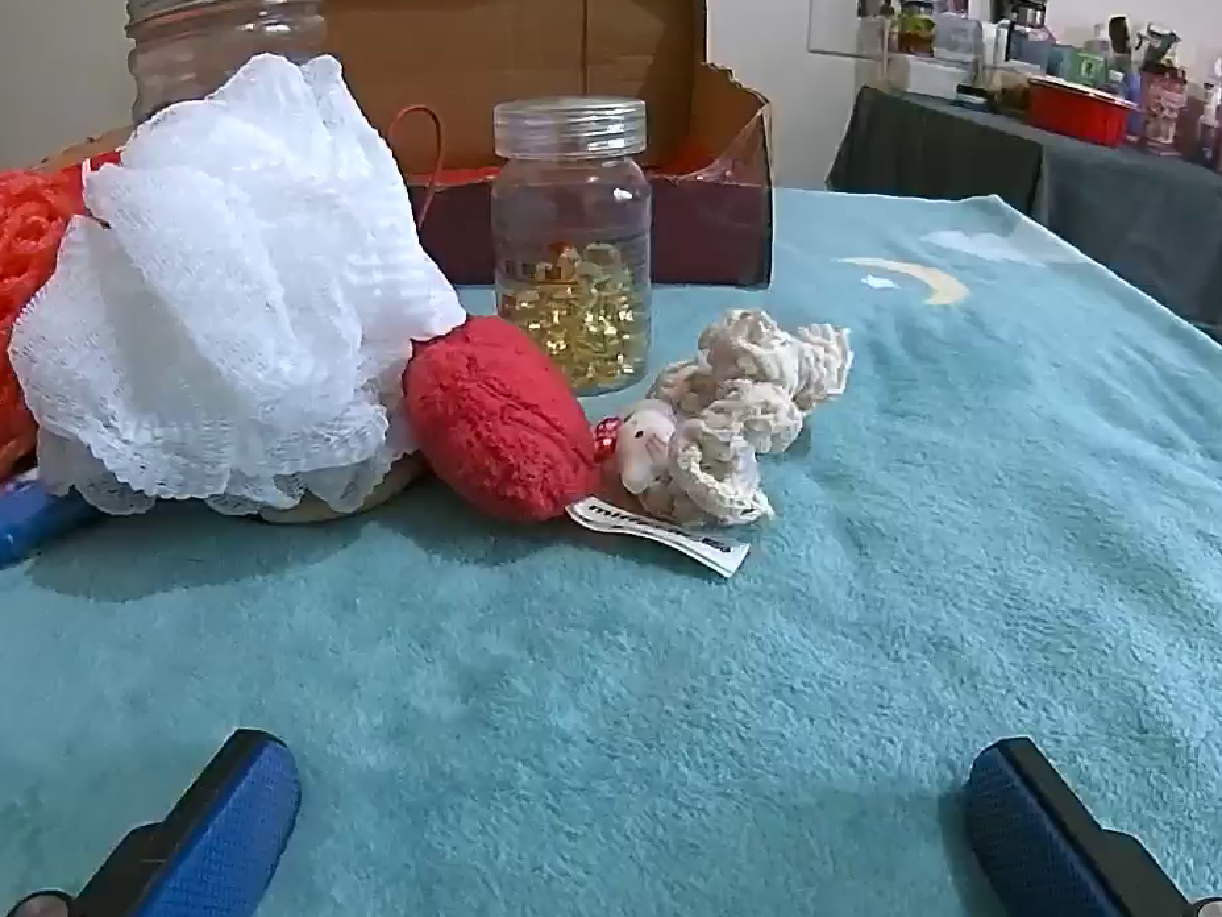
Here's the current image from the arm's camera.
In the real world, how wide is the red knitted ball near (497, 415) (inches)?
1.7
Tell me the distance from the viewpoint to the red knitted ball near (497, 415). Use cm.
14.7
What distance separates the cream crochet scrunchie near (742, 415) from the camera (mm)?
152
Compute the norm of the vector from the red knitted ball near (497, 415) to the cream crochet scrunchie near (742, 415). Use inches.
1.8
